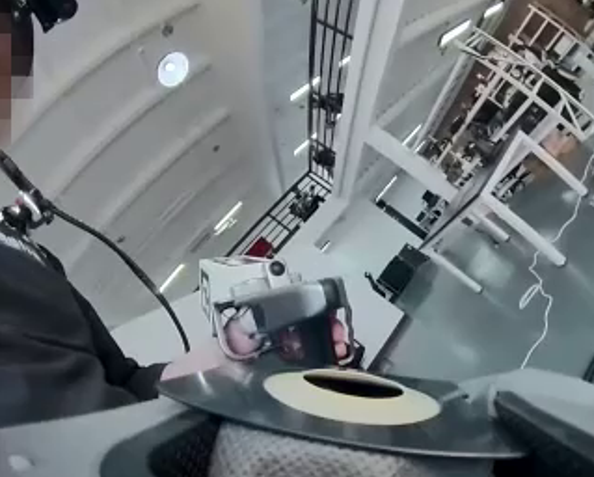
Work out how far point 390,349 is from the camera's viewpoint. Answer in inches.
152.7 inches.
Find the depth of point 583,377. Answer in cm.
65.8 centimeters.
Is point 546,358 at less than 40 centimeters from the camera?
No.
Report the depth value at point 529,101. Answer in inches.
82.6 inches.
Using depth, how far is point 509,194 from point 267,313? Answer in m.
4.269 meters.
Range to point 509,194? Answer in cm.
322.4 centimeters.
